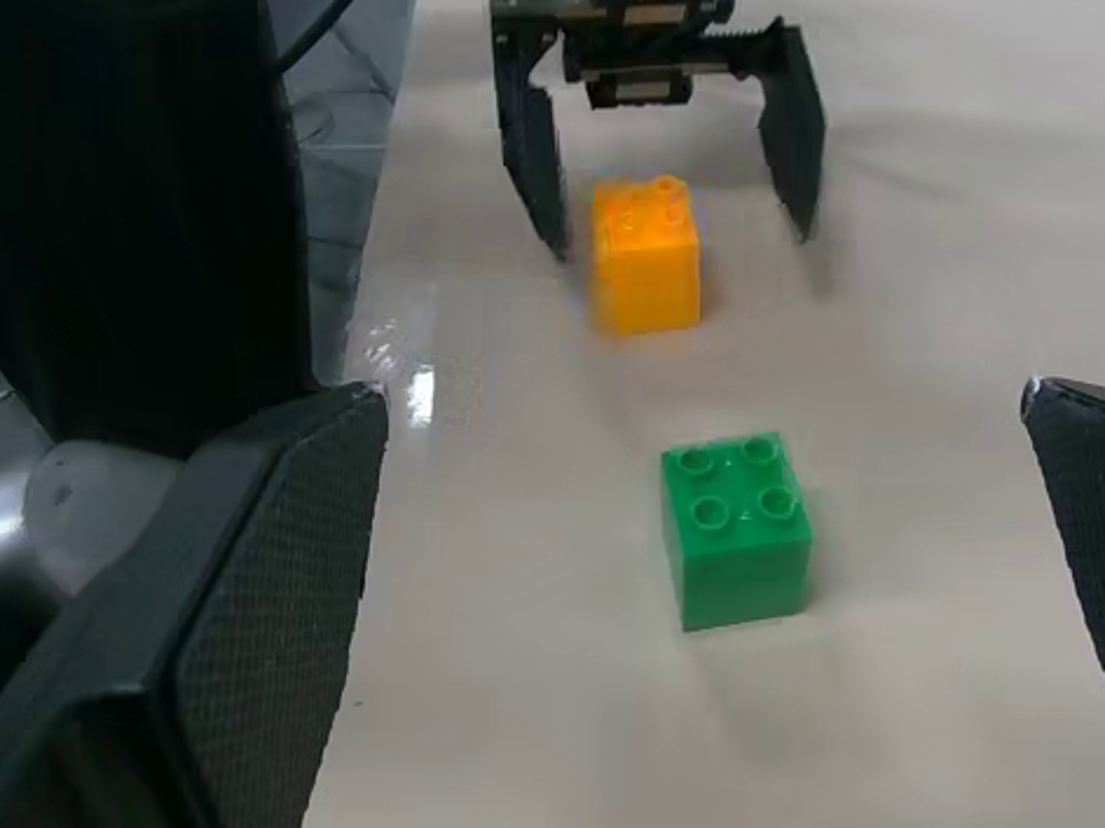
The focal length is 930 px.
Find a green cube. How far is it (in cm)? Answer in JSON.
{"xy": [738, 536], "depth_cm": 19.9}
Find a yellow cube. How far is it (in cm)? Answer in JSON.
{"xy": [644, 281], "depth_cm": 27.4}
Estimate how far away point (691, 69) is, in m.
0.317
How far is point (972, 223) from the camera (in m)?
0.316
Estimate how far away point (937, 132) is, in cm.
35.4
